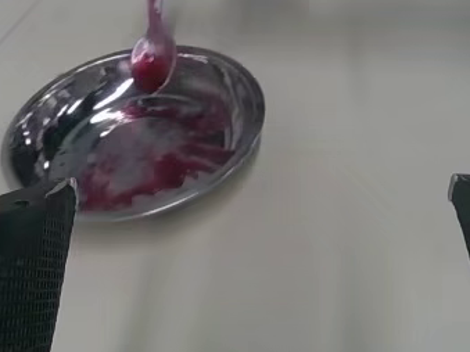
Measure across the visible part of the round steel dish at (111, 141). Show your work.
True size ≈ 13.4 cm
Edges: (13, 174), (261, 91)
Size in pixels = sqrt((261 - 13)^2 + (174 - 91)^2) = 262 px
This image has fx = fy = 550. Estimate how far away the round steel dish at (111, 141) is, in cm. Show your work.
Distance from the camera = focal length * true size / size in pixels = 550 * 13.4 / 262 = 28.1 cm
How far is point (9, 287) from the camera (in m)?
0.070
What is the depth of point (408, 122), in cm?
29.0
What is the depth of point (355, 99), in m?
0.310
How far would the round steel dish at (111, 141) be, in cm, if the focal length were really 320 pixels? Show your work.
Distance from the camera = focal length * true size / size in pixels = 320 * 13.4 / 262 = 16.4 cm
